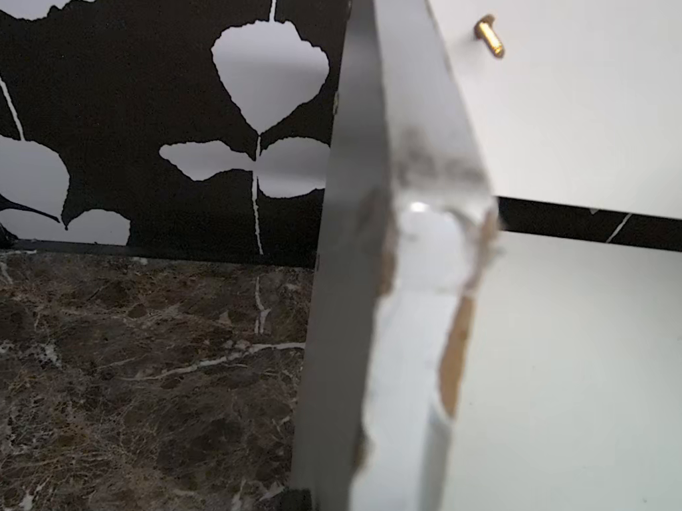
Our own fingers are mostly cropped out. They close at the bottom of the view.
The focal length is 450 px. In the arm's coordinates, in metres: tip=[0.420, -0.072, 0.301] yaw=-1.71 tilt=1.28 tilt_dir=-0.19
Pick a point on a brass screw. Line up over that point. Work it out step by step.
Brass screw: pixel (486, 32)
Spot straight below the gripper: (349, 510)
Gap right in the picture ≈ 0.034 m
Gap up in the picture ≈ 0.112 m
Picture right, in the arm's axes = (cos(yaw), sin(yaw)) = (cos(-1.71), sin(-1.71)) = (-0.139, -0.990)
Picture up, in the arm's axes = (-sin(yaw), cos(yaw)) = (0.990, -0.139)
Move = gap right × picture right + gap up × picture up = 0.034 × (-0.139, -0.990) + 0.112 × (0.990, -0.139) = (0.106, -0.049) m
Goal = tip + move = (0.420, -0.072) + (0.106, -0.049) = (0.526, -0.121) m
Distance to move = √(0.106² + (-0.049)²) = 0.117 m
Lined up before moving (within 0.02 m)? 0.117 ≥ 0.02, so no
